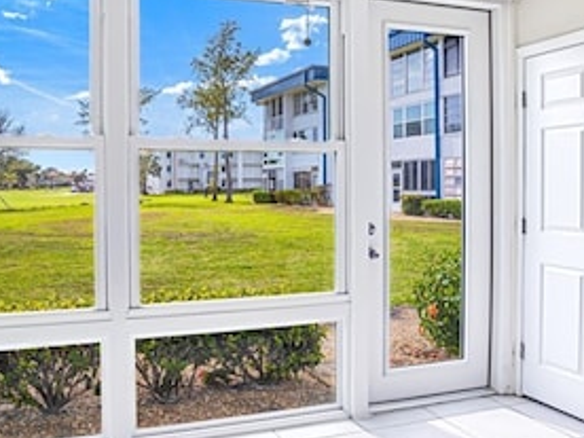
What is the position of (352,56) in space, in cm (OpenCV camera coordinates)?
(31, -89, 335)

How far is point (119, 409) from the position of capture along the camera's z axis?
3.00 metres

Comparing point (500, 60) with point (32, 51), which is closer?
point (32, 51)

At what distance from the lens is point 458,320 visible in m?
3.85

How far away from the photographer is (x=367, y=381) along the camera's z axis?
3534 mm

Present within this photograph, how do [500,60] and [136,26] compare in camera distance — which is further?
[500,60]

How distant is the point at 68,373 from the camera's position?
2.97m

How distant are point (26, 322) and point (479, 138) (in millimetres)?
2706

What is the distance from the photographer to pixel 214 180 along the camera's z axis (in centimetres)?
316

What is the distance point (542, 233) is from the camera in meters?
3.63

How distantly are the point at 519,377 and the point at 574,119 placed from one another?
1537 mm

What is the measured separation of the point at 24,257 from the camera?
2.84 meters

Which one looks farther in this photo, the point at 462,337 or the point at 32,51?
the point at 462,337

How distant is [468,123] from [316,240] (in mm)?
1183

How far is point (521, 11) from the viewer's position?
12.1ft

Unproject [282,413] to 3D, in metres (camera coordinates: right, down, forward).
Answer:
(-0.07, 1.04, 3.39)

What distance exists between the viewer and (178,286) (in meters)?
3.13

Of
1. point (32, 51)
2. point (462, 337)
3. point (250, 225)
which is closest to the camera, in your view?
point (32, 51)

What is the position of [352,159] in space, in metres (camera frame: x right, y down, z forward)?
(0.31, -0.33, 3.39)

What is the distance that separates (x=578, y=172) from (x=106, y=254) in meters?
2.48

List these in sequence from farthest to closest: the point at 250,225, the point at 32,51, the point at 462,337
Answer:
the point at 462,337
the point at 250,225
the point at 32,51

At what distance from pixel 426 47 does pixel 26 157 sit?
2301 millimetres

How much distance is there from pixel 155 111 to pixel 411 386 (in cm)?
215
